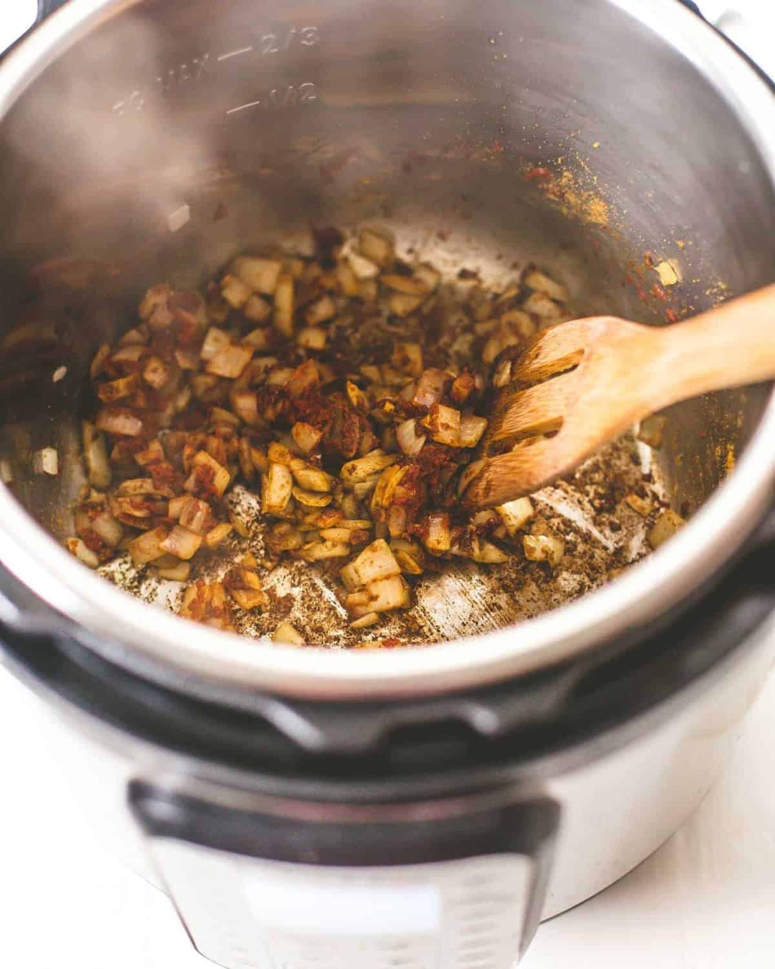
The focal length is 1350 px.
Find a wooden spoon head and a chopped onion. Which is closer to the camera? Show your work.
Wooden spoon head: at (562, 406), depth: about 36.1 cm
Chopped onion: at (96, 457), depth: about 43.1 cm
Comparison: 36.1 < 43.1
Answer: wooden spoon head
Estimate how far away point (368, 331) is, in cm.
46.7
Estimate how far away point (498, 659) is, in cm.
27.7
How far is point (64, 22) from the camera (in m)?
0.351
